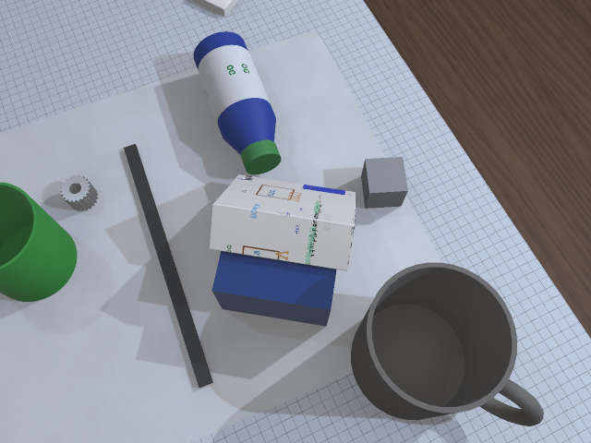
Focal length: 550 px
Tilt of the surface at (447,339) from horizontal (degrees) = 0
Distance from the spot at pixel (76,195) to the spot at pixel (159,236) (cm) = 7.3
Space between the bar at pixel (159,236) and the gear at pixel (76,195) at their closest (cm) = 3.1
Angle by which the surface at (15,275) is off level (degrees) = 90
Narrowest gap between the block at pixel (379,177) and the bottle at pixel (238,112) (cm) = 6.6
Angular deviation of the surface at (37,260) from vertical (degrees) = 0
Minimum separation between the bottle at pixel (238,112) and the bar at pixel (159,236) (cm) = 7.1
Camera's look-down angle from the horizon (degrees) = 68
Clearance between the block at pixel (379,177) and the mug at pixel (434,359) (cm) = 7.9
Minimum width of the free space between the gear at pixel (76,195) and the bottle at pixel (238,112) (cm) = 11.1
